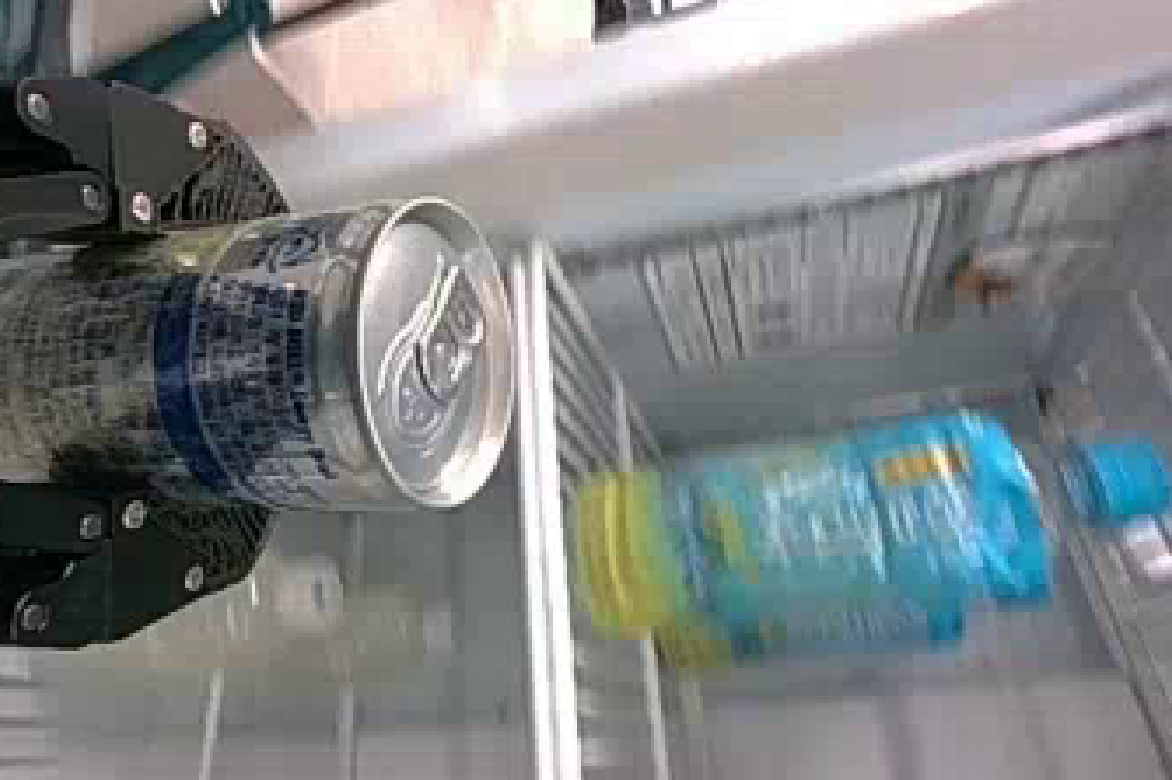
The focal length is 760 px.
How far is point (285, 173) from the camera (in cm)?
34.3
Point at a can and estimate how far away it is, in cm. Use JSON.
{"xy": [260, 362], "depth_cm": 11.6}
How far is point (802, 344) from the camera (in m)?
0.46
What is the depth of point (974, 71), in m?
0.29
